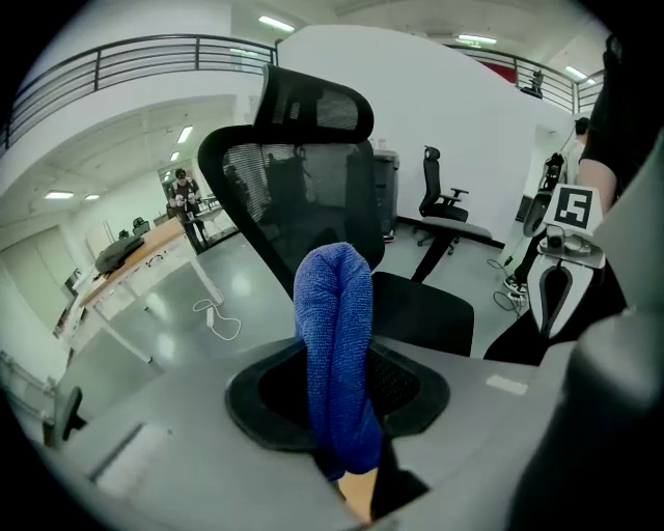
- quick q: the blue cloth under 20 centimetres from the cam? Answer yes or no.
- yes
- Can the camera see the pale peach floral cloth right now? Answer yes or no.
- no
- What's the 3D distance the point at (x=369, y=189) to the point at (x=408, y=308)? Roughly is fine. Spell it out.
- forty-five centimetres
